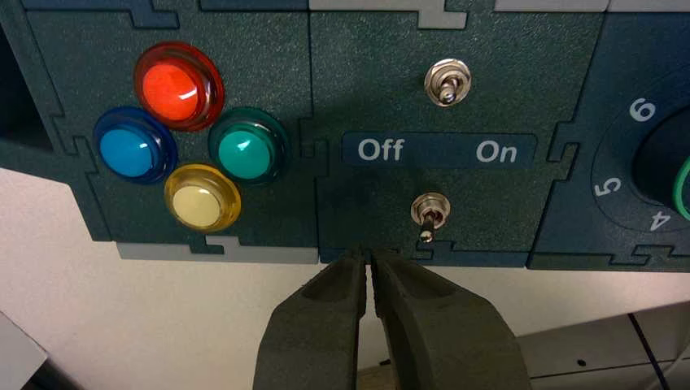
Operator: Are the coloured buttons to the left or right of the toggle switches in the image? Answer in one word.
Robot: Left
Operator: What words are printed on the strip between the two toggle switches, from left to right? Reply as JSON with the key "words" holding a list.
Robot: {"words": ["Off", "On"]}
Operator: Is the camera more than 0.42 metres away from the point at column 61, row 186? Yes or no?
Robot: no
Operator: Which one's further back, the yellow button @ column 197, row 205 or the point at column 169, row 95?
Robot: the yellow button @ column 197, row 205
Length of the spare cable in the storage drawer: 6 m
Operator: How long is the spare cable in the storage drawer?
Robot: The spare cable is 6 m long.
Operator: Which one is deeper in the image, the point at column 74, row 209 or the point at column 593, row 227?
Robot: the point at column 74, row 209
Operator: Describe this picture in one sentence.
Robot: A dark gripper points at a dark panel of interlocking pieces that has four coloured buttons, two metal toggle switches and part of a numbered dial.
